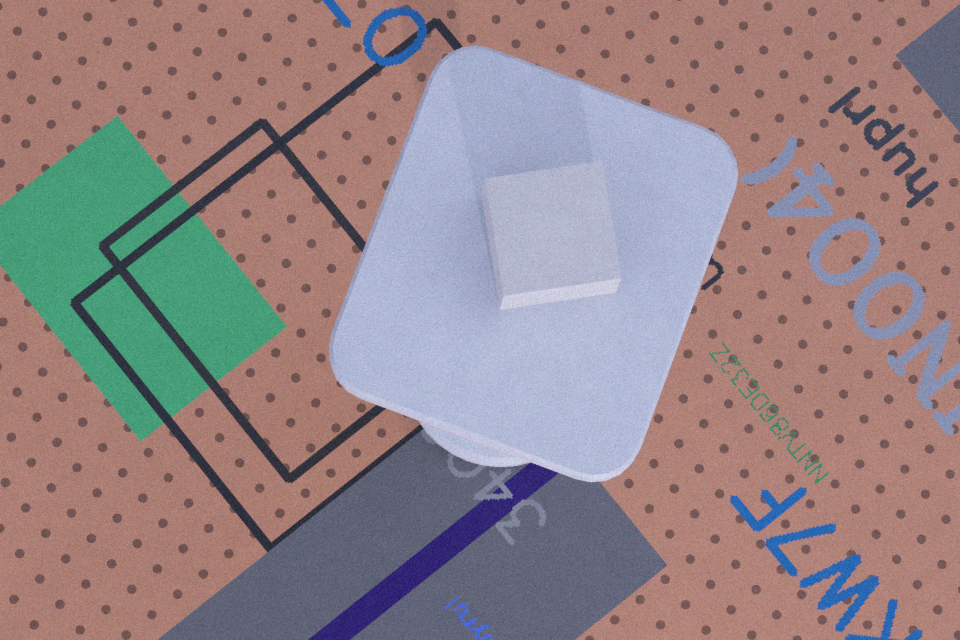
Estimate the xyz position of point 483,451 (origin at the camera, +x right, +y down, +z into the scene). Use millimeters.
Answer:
(1, 38, 1171)

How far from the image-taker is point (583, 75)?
3.931 ft

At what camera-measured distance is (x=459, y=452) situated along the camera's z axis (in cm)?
117.2

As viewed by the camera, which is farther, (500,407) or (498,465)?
(498,465)

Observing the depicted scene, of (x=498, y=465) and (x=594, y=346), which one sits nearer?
(x=594, y=346)

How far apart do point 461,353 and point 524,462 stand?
0.19 m

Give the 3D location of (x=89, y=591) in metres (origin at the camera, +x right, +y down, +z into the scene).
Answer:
(-0.113, 0.079, 1.169)

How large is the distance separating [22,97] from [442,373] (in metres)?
0.25

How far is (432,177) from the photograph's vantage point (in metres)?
0.99

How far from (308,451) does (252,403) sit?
2.2 cm

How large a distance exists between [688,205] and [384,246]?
76mm

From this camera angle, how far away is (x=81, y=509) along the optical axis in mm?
1172

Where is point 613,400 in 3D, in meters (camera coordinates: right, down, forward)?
(0.033, 0.020, 0.987)

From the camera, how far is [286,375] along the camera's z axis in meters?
1.18

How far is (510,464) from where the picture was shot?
117.3 centimetres

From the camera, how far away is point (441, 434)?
117.2 centimetres

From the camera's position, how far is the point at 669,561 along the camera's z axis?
1.18m

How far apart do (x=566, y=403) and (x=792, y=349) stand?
0.701 feet

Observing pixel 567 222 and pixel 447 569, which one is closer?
pixel 567 222

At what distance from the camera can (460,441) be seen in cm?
117.2

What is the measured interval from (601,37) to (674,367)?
10.1 centimetres
